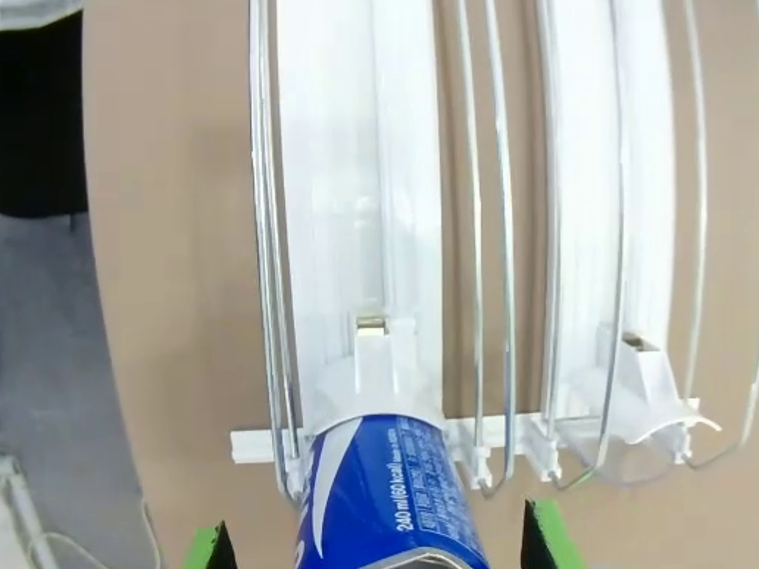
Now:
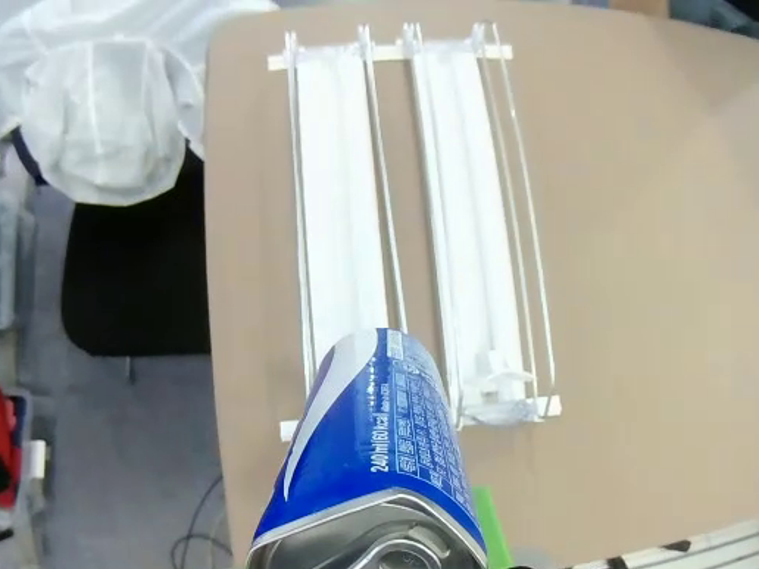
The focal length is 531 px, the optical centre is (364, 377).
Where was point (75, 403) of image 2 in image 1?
[12, 260]
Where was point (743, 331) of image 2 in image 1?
out of view
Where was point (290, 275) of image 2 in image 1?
[248, 149]
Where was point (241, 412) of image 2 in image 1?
[165, 412]
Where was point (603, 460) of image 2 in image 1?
[729, 485]
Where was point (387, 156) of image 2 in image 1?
out of view
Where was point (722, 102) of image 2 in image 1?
out of view
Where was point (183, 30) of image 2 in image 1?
out of view
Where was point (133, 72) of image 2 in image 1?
out of view
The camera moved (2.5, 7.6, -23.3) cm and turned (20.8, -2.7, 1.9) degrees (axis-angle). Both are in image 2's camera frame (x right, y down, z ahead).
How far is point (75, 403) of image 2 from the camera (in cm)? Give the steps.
In image 1: (12, 260)
Lens distortion: too large to triangulate
Depth by eye: about 137.2 cm
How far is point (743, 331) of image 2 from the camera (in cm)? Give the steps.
In image 1: out of view, so can't triangulate
Depth by eye: about 46.2 cm
